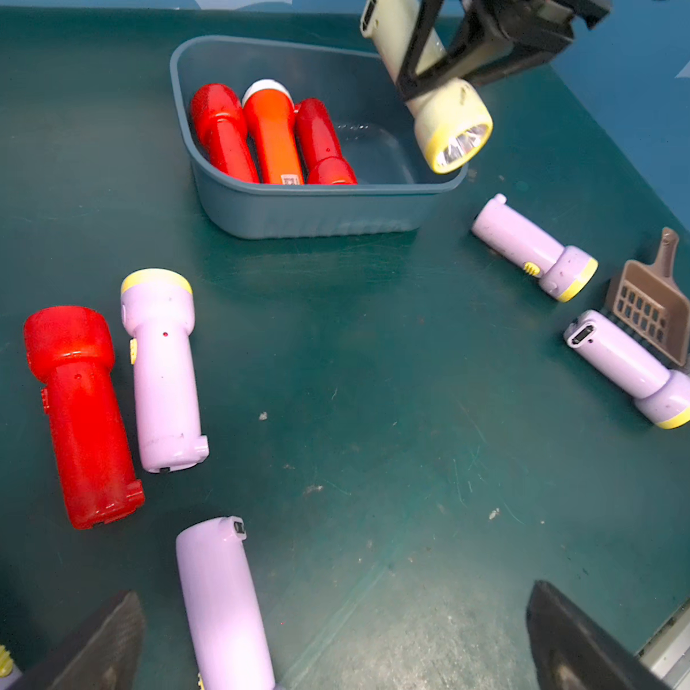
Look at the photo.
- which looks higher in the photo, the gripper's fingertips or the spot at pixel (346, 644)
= The gripper's fingertips
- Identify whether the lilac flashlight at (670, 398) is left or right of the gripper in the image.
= right
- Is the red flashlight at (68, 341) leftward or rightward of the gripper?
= left
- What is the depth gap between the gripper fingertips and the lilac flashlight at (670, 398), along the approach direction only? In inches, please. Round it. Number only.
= 9
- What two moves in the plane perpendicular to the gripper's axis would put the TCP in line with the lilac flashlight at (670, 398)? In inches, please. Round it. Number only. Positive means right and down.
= 11, 3
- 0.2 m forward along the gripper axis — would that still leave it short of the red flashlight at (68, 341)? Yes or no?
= No
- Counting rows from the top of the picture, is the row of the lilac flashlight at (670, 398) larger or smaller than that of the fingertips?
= Smaller
